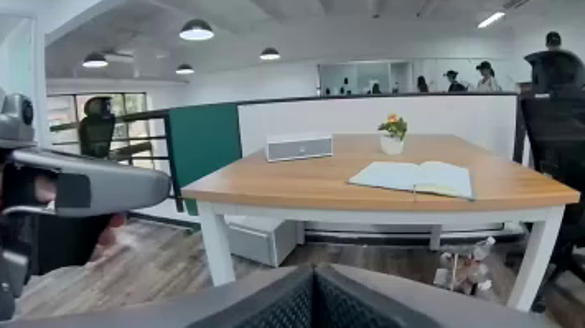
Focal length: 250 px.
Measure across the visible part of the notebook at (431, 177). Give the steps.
Real size ≈ 29.5 cm
Opposite edges: (362, 169), (470, 182)
Size in pixels = √((470 - 362)² + (182 - 169)²) = 109 px
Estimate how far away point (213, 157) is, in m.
1.807
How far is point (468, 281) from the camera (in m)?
0.780
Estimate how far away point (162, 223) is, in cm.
220.6
